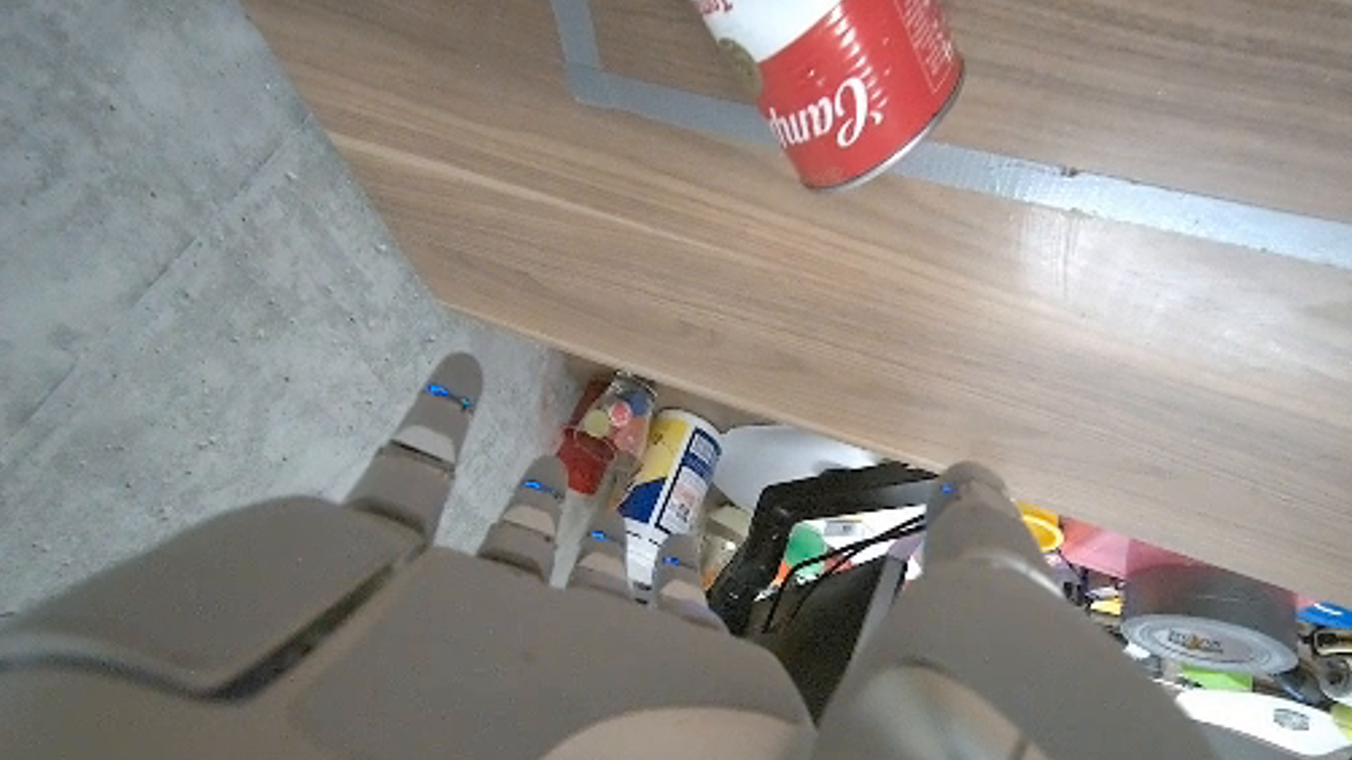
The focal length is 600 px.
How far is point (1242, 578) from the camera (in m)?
0.545
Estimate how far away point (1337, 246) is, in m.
0.234
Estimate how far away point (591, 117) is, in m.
0.318
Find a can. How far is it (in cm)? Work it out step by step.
Pixel: (674, 470)
Edges: (630, 484), (700, 512)
Span in pixels = sqrt((700 - 630)**2 + (512 - 484)**2) = 75 px
Real span ~ 9.9 cm
Distance = focal length * real span / span in pixels = 600 * 9.9 / 75 = 79.2 cm
